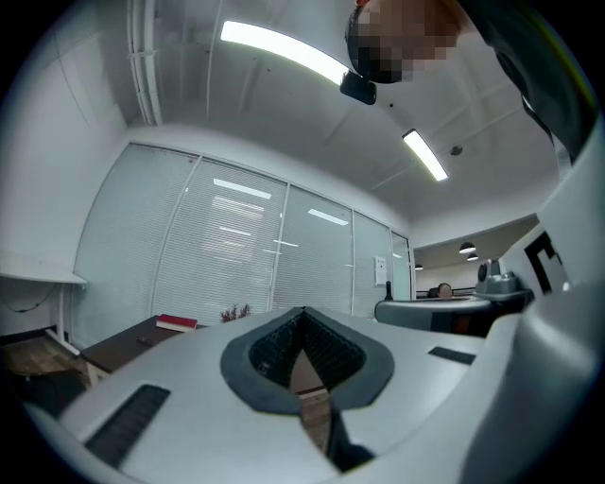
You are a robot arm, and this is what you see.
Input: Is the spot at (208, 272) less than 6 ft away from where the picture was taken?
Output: yes
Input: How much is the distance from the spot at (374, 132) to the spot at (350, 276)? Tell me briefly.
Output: approx 8.2 ft
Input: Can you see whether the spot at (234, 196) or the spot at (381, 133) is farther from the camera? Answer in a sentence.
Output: The spot at (381, 133) is further.
